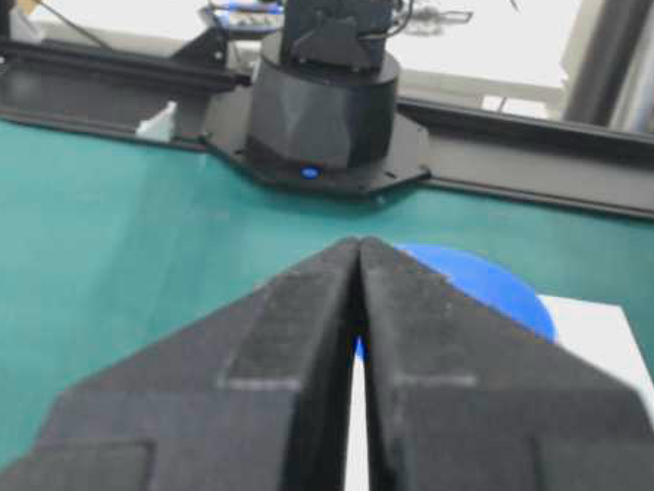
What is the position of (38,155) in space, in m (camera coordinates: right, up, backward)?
(-0.187, 0.059, -0.630)

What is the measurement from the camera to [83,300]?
0.50 metres

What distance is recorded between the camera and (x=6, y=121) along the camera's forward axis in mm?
672

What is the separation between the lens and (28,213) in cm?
57.0

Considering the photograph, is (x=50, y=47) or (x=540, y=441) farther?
(x=50, y=47)

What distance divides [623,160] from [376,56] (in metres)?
0.26

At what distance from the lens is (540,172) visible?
721 millimetres

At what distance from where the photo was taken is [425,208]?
0.66 m

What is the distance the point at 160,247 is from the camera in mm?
545

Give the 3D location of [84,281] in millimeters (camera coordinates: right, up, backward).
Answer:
(-129, -19, -515)

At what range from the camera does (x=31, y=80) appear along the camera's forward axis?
0.73 meters

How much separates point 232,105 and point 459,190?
17.0 centimetres

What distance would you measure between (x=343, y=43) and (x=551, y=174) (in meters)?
0.22

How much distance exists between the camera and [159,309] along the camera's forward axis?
497 millimetres

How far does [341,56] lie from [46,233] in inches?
8.01

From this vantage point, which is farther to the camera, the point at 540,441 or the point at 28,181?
the point at 28,181

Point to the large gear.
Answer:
(496, 290)
